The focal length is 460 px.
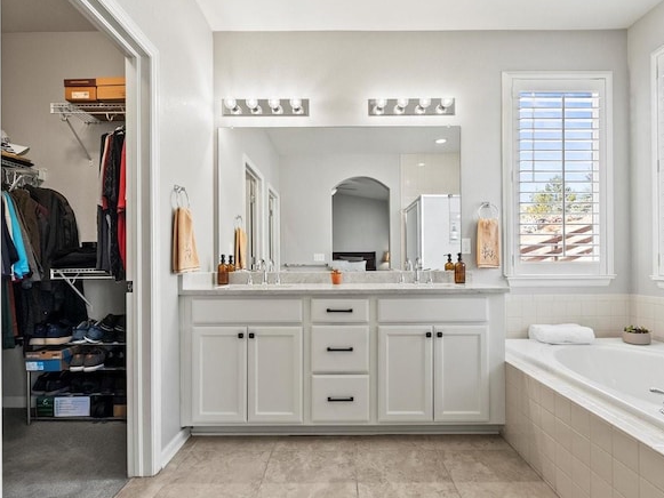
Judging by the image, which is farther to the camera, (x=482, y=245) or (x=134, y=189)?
(x=482, y=245)

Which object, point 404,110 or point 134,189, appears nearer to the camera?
point 134,189

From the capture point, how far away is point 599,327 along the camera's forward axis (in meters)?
3.27

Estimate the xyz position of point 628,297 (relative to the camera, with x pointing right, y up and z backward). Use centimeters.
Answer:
(213, -35, -327)

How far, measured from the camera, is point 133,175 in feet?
7.18

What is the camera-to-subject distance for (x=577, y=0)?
2922mm

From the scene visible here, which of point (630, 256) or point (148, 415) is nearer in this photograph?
point (148, 415)

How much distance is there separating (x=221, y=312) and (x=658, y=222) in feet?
9.45

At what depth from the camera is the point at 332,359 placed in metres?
2.61

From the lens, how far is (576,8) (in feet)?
9.88

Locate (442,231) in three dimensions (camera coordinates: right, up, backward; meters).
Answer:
(0.79, 0.13, -3.23)

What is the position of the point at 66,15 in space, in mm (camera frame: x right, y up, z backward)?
(-1719, 1515, -2969)

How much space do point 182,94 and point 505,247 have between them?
7.80 feet

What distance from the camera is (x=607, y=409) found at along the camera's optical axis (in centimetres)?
174

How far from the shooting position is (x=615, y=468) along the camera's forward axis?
1.59 meters

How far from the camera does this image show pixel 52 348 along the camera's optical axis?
295 centimetres

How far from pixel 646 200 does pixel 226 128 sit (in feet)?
9.73

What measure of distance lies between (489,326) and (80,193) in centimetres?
287

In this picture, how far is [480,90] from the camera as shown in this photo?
3.28 meters

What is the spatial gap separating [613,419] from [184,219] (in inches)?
84.8

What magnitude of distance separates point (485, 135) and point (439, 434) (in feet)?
6.75
